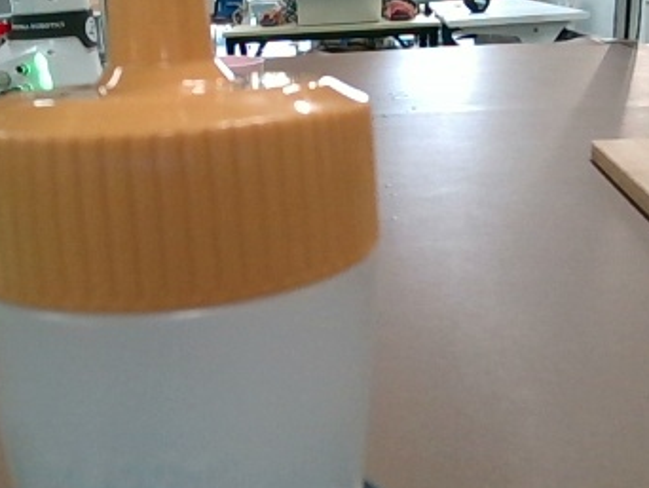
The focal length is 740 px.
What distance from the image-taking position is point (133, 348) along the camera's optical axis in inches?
3.25

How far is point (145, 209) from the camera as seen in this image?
0.258ft

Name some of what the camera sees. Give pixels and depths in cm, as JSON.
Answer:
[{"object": "bottle", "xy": [164, 211], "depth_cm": 7.9}]

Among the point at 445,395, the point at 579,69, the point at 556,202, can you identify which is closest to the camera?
the point at 445,395

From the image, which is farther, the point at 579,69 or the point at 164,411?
the point at 579,69

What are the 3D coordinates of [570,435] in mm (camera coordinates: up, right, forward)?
(-74, 95, 294)

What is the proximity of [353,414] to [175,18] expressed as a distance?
5.8cm

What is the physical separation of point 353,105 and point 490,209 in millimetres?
485

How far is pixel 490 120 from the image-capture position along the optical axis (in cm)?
87.1

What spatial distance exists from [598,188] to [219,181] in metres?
0.567

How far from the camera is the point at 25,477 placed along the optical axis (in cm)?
9.4

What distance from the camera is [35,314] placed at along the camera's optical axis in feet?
0.273

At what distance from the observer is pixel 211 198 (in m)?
0.080

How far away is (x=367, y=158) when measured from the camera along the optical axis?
9.4 cm

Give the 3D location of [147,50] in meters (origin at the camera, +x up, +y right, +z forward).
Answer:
(0.025, -0.023, 0.092)

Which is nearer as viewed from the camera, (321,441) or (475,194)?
(321,441)

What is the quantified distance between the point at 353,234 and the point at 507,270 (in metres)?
0.373

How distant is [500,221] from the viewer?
1.759 feet
